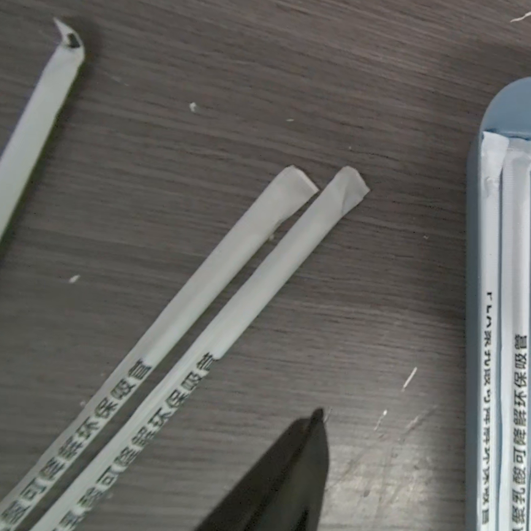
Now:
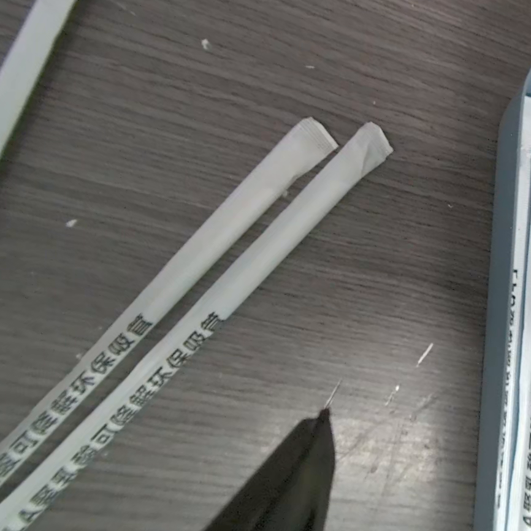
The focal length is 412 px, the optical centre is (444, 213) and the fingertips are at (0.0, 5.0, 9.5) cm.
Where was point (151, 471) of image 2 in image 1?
[154, 509]
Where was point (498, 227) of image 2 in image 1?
[471, 253]
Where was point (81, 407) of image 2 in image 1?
[86, 451]
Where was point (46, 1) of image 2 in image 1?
[48, 80]
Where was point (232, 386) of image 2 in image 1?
[228, 421]
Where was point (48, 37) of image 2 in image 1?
[51, 111]
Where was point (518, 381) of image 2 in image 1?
[499, 397]
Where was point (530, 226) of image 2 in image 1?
[501, 251]
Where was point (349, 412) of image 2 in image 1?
[340, 439]
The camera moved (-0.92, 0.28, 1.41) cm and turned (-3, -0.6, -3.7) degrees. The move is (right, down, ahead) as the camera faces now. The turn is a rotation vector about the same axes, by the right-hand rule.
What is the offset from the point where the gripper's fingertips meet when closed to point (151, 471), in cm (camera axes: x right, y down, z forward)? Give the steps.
Same point in image 1: (154, 509)
Lens distortion: small, but non-square pixels can throw off triangulation
Depth by eye ≈ 14.3 cm
Right of the camera ≈ -10.2 cm
Down from the camera ≈ 8.4 cm
From the fingertips = (right, down, depth) − fingertips = (-10.2, 8.4, 14.3) − (0.0, 5.0, 9.5) = (-10.2, 3.4, 4.8) cm
Between the fingers? no
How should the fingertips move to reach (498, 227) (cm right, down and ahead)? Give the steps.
Same point in image 1: (471, 253)
Lens distortion: small
With the camera's turn undone = (471, 253) rotated by (3, 0.6, 3.7) degrees = (473, 233)
Parallax in x = 473 − 498 = -25 px
Pixels from centre = 473 − 444 = 29 px
Depth = (focal length × move right − pixels from centre × move ahead) / parallax = (412 × (-0.92) − 29 × 1.41) / (-25) = (-379.04 − 40.89) / (-25) = -419.93 / (-25) = 16.8 cm
Right of the camera = (x − centre x) × depth / focal length = (498 − 444) × 16.8 / 412 = 2.2 cm
Down from the camera = (y − centre y) × depth / focal length = (227 − 213) × 16.8 / 412 = 0.6 cm
From the fingertips = (right, down, depth) − fingertips = (2.2, 0.6, 16.8) − (0.0, 5.0, 9.5) = (2.2, -4.4, 7.3) cm
Between the fingers? no
